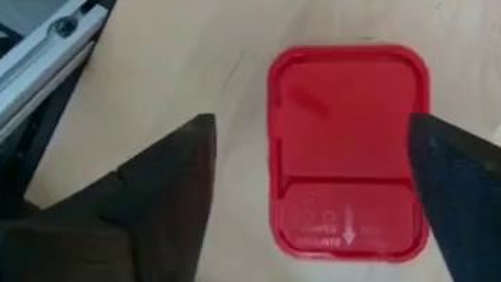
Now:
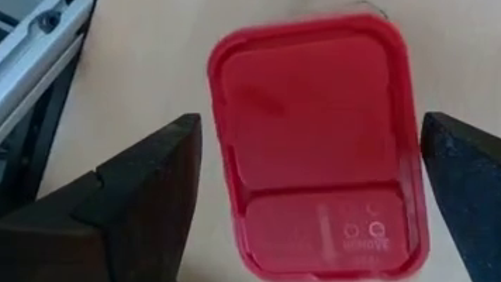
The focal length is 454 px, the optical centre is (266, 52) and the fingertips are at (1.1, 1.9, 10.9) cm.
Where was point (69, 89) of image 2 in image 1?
[72, 91]
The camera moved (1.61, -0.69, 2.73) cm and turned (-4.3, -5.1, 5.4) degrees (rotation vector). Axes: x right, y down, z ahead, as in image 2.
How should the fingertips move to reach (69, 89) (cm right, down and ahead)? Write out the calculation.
Same point in image 1: (72, 91)
Lens distortion: small
Corrected for the turn = (72, 91) rotated by (4.3, 5.1, -5.4) degrees = (122, 72)
Shift in x = 122 - 69 = 53 px
Pixels from centre = 122 - 266 = -144 px
Depth = (focal length * move right - pixels from centre * move ahead) / shift = (454 * 1.61 - (-144) * 2.73) / 53 = (730.94 - (-393.12)) / 53 = 1124.06 / 53 = 21.2 cm
Right of the camera = (x - centre x) * depth / focal length = (69 - 266) * 21.2 / 454 = -9.2 cm
Down from the camera = (y - centre y) * depth / focal length = (89 - 52) * 21.2 / 454 = 1.7 cm
Offset = (right, down, depth) - fingertips = (-9.2, 1.7, 21.2) - (1.1, 1.9, 10.9) = (-10.3, -0.2, 10.3) cm
Between the fingers? no
